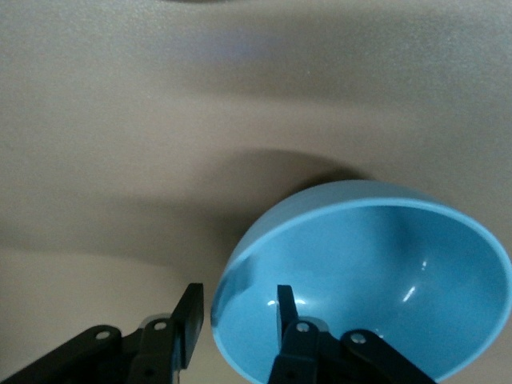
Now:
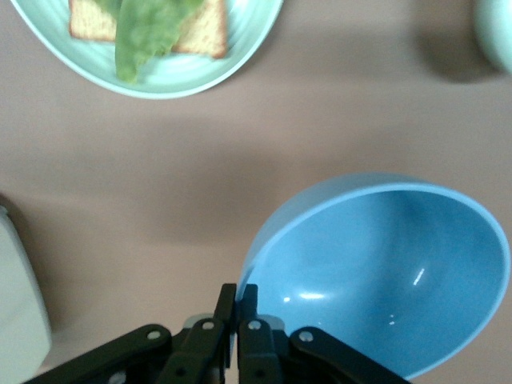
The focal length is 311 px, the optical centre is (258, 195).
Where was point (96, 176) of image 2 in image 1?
[19, 162]
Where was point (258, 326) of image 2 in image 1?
on the gripper
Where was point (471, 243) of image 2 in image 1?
moved
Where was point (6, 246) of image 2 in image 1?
out of view
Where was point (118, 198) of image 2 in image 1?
[61, 203]
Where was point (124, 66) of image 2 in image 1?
out of view
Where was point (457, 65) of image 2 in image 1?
out of view
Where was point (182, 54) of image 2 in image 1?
out of view
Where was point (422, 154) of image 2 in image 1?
out of view
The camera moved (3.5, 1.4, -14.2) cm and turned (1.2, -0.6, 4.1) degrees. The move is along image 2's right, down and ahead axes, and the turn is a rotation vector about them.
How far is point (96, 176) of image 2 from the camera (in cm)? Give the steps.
Same point in image 1: (19, 162)
Lens distortion: small
Corrected for the turn = (19, 162) rotated by (-1.2, 0.6, -4.1) degrees = (23, 186)
Shift in x = 23 - 96 = -73 px
Pixels from centre = 23 - 258 = -235 px
Depth = (focal length × move right - pixels from centre × move ahead) / shift = (311 × 3.5 - (-235) × (-14.2)) / (-73) = (1088.5 - 3337) / (-73) = -2248.5 / (-73) = 30.8 cm
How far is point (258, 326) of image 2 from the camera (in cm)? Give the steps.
Same point in image 1: it moves with the camera, so can't triangulate
Depth by eye ≈ 11.8 cm
